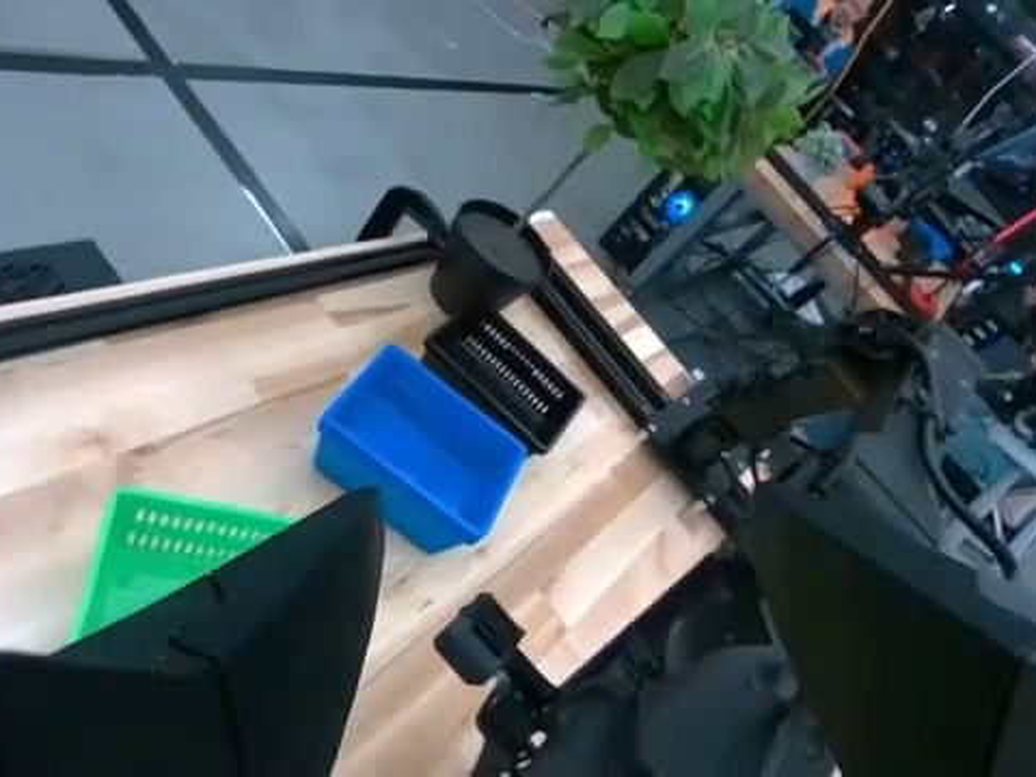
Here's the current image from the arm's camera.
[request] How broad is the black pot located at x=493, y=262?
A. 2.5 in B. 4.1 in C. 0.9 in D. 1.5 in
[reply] B
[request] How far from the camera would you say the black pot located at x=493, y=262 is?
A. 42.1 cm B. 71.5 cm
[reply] B
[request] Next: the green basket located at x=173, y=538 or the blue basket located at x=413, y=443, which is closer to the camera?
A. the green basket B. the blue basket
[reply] A
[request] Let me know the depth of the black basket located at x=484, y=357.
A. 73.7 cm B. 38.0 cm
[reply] A
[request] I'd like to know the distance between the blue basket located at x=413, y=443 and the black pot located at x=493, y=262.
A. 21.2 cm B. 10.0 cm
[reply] A
